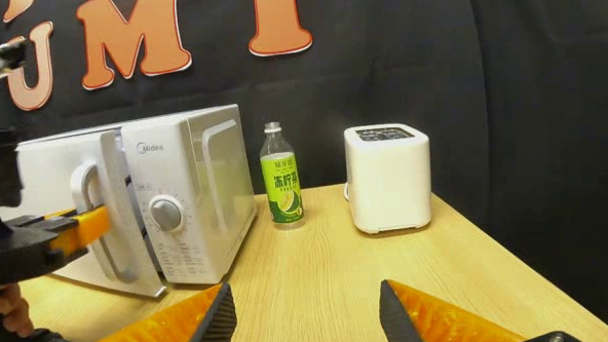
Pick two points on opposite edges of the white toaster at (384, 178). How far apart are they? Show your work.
Physical size ≈ 12.4 cm
Edges: (347, 180), (430, 176)
Size in pixels = √((430 - 347)² + (180 - 176)²) = 83 px
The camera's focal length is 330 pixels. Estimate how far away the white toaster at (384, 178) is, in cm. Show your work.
Distance = focal length · physical size / size in pixels = 330 · 12.4 / 83 = 49.3 cm
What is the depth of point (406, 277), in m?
0.355
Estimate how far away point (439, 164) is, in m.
0.814
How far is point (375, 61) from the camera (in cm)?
77.8
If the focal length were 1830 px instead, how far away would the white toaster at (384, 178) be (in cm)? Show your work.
Distance = focal length · physical size / size in pixels = 1830 · 12.4 / 83 = 273.4 cm
